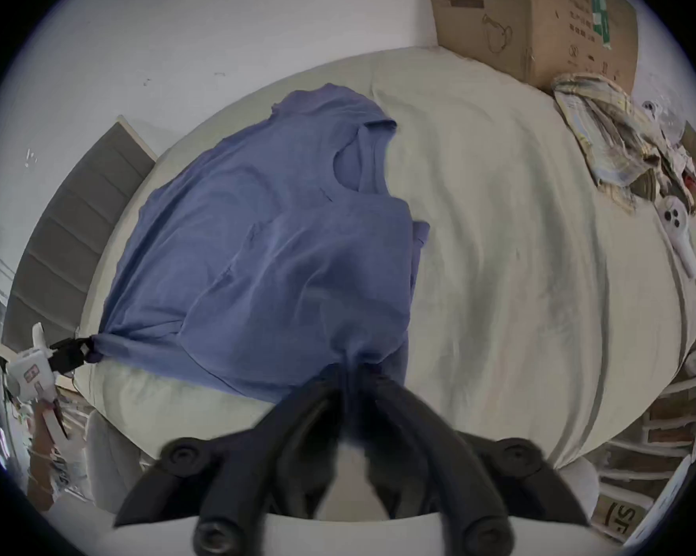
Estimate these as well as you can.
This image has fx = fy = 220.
Which has the larger distance to the camera, the point at <194, 265> or the point at <464, 275>?
point at <194, 265>
What depth would a depth sensor at the camera report for the point at <535, 227> (centimetres)? Number only.
14.7
Looking at this photo, what's the depth of the point at <496, 390> (centimetres)? Number only.
11.2
If you measured straight from the point at <496, 390> to the point at <465, 251> with a ruler, what would you get (centimetres)? Number only.
10.4
